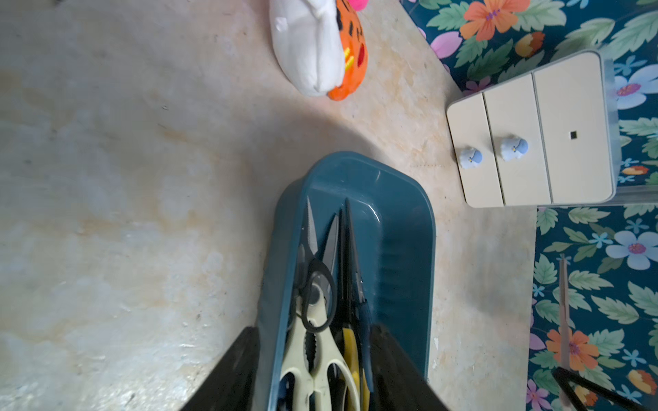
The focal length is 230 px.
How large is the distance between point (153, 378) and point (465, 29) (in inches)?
21.64

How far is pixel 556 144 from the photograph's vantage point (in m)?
0.301

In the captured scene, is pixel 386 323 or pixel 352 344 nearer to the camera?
pixel 352 344

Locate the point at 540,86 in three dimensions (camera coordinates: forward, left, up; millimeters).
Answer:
(293, -283, 144)

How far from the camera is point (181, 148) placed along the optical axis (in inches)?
6.60

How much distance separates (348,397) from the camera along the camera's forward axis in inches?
7.63

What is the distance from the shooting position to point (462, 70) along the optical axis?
42.4cm

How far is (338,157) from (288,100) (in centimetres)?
9.3

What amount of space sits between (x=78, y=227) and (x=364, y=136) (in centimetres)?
25.7

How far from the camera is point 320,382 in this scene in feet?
0.577

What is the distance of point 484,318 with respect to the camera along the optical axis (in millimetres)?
441

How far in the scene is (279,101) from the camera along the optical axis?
213 mm

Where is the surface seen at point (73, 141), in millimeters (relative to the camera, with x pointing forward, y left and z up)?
(136, 147, 36)

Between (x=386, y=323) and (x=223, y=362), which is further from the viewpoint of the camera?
(x=386, y=323)

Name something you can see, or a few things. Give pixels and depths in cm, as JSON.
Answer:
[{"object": "storage box", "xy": [401, 232], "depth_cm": 25.4}, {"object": "drawer cube", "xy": [516, 178], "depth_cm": 34.5}]

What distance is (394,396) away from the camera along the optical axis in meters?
0.068

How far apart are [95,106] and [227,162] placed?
82mm

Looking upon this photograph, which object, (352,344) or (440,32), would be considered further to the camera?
(440,32)
